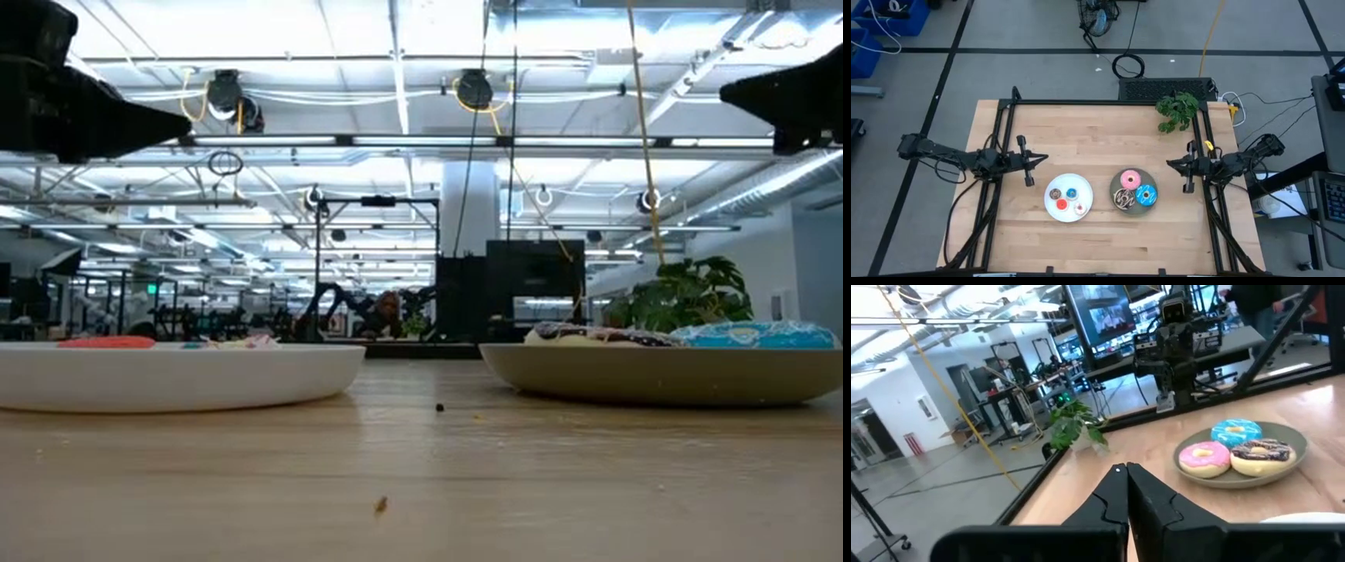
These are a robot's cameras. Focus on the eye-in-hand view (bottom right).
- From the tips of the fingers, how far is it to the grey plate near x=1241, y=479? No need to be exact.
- 31 centimeters
